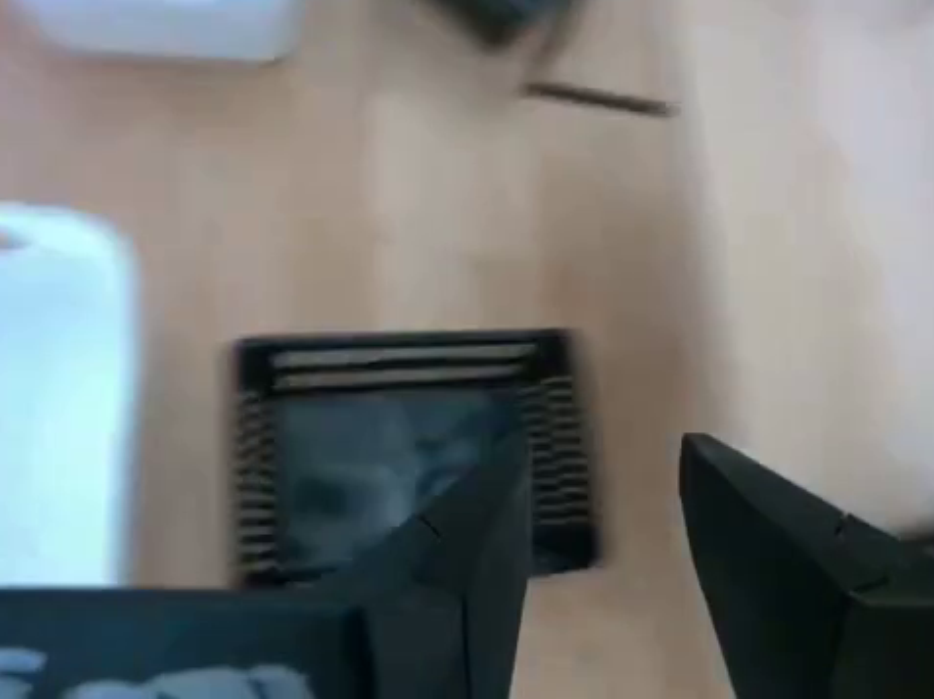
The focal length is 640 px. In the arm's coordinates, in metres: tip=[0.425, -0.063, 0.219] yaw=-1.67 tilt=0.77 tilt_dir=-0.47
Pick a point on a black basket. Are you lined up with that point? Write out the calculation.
Black basket: pixel (512, 363)
Spot straight below the gripper: (412, 537)
Gap right in the picture ≈ 0.037 m
Gap up in the picture ≈ 0.081 m
Picture right, in the arm's axes = (cos(yaw), sin(yaw)) = (cos(-1.67), sin(-1.67)) = (-0.099, -0.995)
Picture up, in the arm's axes = (-sin(yaw), cos(yaw)) = (0.995, -0.099)
Move = gap right × picture right + gap up × picture up = 0.037 × (-0.099, -0.995) + 0.081 × (0.995, -0.099) = (0.077, -0.045) m
Target = tip + move = (0.425, -0.063) + (0.077, -0.045) = (0.502, -0.108) m
Distance to move = √(0.077² + (-0.045)²) = 0.089 m
Lined up (within 0.02 m)? 0.089 ≥ 0.02, so no
